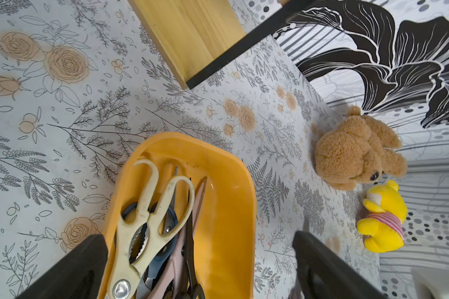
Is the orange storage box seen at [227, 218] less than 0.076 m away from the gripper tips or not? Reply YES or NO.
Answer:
NO
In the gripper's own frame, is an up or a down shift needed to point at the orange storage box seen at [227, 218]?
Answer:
down
